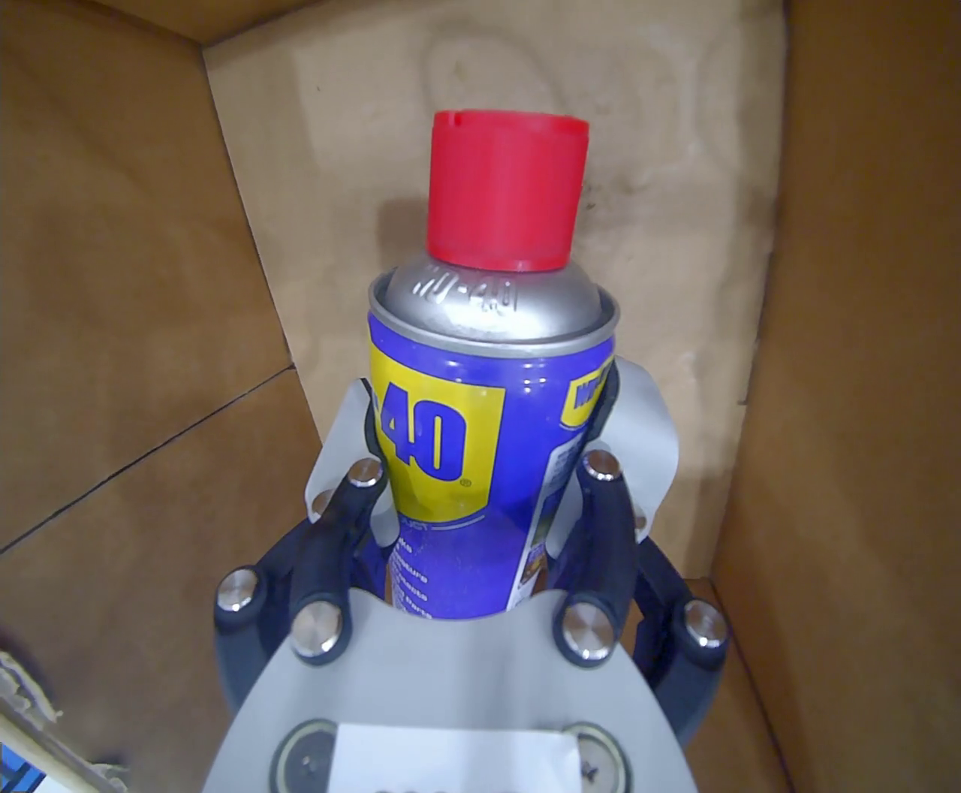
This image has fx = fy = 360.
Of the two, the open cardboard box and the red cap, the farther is the open cardboard box.
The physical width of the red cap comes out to 1.3 inches.
